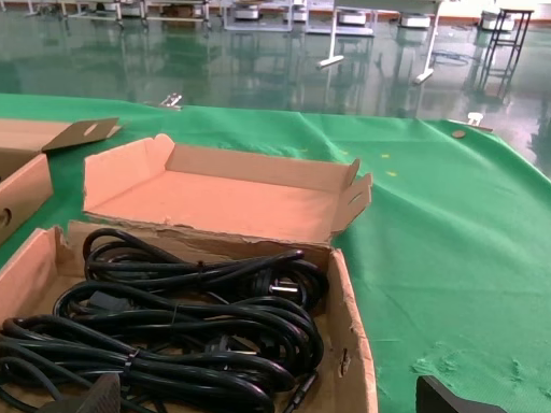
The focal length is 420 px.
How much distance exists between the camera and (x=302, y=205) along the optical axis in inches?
18.56

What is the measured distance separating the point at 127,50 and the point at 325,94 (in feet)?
6.626

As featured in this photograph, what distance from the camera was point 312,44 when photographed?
396.3cm

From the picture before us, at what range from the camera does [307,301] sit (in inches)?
12.84

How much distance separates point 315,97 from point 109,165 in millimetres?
2589

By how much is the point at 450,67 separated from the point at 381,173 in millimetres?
3398

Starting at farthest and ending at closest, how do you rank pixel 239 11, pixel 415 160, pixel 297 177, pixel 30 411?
1. pixel 239 11
2. pixel 415 160
3. pixel 297 177
4. pixel 30 411

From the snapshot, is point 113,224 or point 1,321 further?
point 113,224

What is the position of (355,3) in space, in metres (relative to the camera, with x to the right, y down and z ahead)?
(0.528, -1.339, 2.814)

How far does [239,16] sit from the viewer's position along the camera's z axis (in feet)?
14.748

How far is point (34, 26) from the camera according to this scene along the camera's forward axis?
14.623 ft

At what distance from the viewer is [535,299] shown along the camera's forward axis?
37.0 centimetres

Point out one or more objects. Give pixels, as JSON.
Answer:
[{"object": "cords", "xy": [188, 330]}]

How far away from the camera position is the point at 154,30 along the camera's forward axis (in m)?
4.411

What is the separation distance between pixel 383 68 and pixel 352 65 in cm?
25.0

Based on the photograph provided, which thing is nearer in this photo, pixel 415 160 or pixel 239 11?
pixel 415 160

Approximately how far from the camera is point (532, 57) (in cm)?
383.8

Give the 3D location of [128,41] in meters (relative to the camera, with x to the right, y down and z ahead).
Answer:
(-1.430, -1.610, 4.044)
